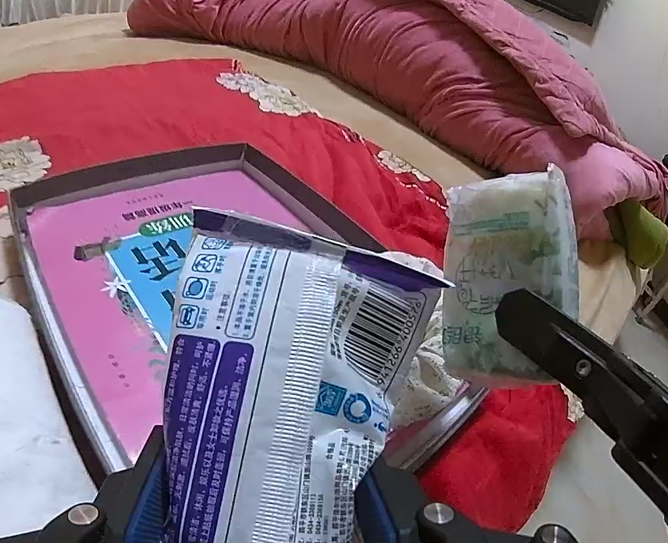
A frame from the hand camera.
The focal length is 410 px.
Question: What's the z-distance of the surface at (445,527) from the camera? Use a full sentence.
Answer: The z-distance from the camera to the surface at (445,527) is 6.9 cm.

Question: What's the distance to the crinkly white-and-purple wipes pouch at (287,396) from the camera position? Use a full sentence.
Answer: The distance from the camera to the crinkly white-and-purple wipes pouch at (287,396) is 8.9 cm.

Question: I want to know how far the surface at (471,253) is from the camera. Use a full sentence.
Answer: From the viewpoint of this photo, the surface at (471,253) is 15.3 cm away.

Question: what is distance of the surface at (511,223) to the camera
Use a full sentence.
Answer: The depth of the surface at (511,223) is 13.9 cm.

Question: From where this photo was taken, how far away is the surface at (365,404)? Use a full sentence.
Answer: From the viewpoint of this photo, the surface at (365,404) is 9.8 cm away.

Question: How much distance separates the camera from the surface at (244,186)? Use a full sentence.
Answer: From the viewpoint of this photo, the surface at (244,186) is 36.3 cm away.

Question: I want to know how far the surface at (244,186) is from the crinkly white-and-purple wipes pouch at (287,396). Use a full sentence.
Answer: Taking depth into account, the surface at (244,186) and the crinkly white-and-purple wipes pouch at (287,396) are 30.2 cm apart.

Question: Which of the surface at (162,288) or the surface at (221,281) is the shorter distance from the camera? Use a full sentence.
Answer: Between the surface at (162,288) and the surface at (221,281), the one that comes first in depth is the surface at (221,281).

